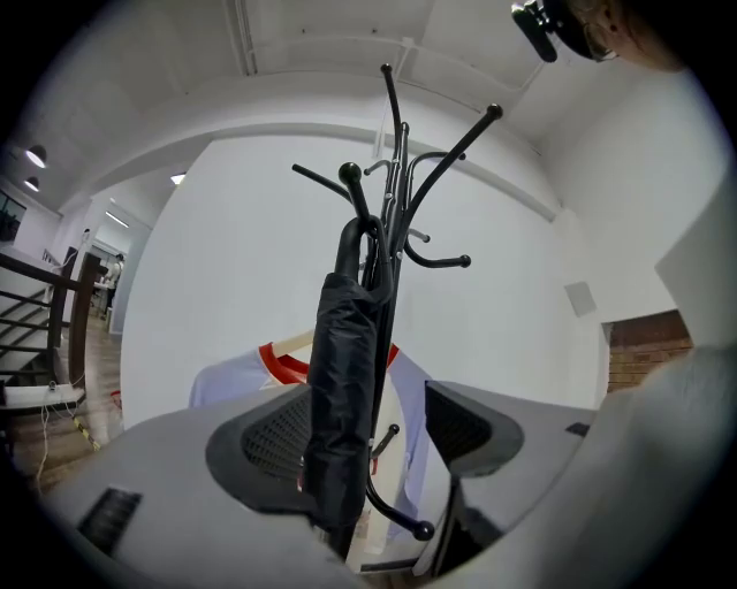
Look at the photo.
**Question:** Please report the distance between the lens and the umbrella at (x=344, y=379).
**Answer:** Estimated at 0.140 meters.

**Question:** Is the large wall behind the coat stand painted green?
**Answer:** No, it is white.

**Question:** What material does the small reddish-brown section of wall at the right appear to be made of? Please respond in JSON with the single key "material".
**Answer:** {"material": "brick"}

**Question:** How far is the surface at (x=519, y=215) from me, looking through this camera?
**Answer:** Approximately 0.784 meters.

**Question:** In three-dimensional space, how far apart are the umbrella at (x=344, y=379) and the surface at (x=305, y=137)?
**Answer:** Best guess: 1.117 meters.

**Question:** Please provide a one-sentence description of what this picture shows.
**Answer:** A wide-angle view of an indoor space shows a black coat stand with a folded black umbrella and a light-coloured garment with red trim hanging from it, in front of a white wall, with grey gripper parts in the foreground.

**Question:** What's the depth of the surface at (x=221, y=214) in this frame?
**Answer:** The depth is 0.560 meters.

